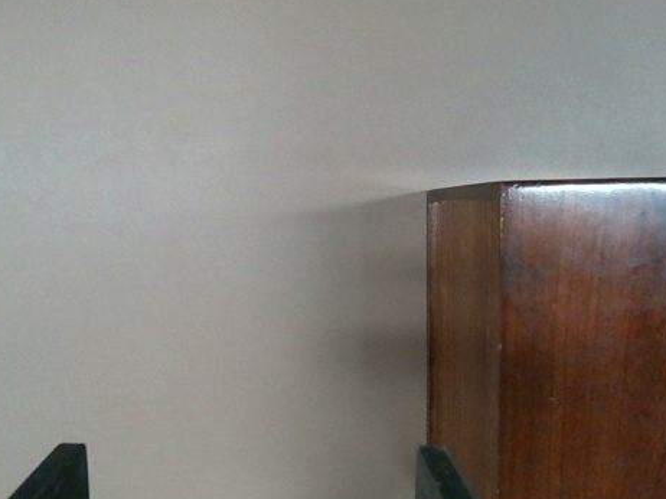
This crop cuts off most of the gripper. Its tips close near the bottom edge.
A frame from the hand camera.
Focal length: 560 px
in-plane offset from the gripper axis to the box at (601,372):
9.1 in right, 1.3 in down.
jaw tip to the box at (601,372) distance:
12.6 in.
